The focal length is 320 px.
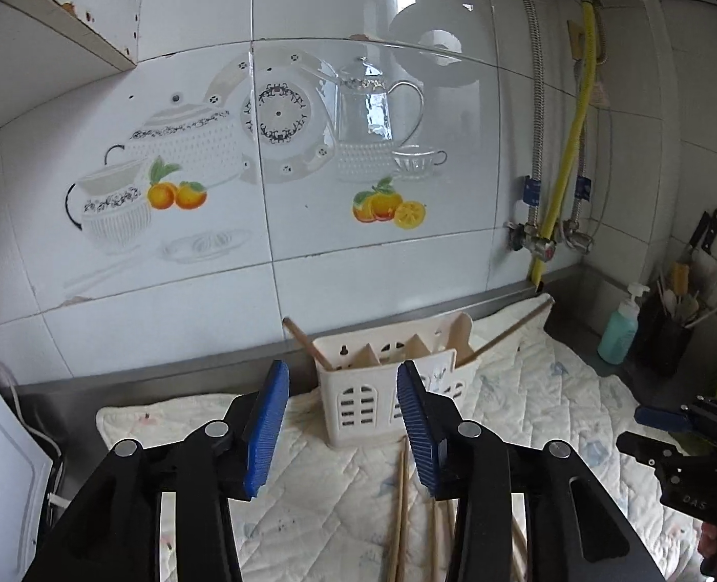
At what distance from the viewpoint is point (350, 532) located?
0.26 meters

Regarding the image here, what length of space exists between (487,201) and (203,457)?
0.46m

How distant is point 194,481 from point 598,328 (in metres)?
0.77

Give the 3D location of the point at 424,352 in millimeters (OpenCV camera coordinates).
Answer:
(79, 72, 364)

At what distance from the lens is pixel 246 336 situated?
37.6cm

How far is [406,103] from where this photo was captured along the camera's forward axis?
32.2 centimetres

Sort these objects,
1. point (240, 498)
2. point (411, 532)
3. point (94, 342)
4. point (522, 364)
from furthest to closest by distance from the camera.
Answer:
point (522, 364) > point (94, 342) > point (411, 532) > point (240, 498)

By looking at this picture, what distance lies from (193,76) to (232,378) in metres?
0.35

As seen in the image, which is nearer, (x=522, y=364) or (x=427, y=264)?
(x=427, y=264)

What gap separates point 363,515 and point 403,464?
0.275 ft

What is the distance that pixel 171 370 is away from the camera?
13.23 inches

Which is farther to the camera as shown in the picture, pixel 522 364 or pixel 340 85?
pixel 522 364

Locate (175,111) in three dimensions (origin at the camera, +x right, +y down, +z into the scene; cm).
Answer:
(-17.9, -17.9, 23.8)

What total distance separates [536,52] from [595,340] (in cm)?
56.4

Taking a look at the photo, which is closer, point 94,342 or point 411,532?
point 411,532

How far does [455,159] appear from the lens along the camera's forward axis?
1.235 feet

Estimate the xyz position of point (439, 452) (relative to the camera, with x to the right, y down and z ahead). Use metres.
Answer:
(0.020, 0.039, 0.068)

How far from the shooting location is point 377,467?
34.3cm

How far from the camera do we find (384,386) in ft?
1.05

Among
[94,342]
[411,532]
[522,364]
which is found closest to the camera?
[411,532]

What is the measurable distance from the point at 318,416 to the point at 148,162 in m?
0.38

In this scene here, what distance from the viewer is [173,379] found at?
332mm

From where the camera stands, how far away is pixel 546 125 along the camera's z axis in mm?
406
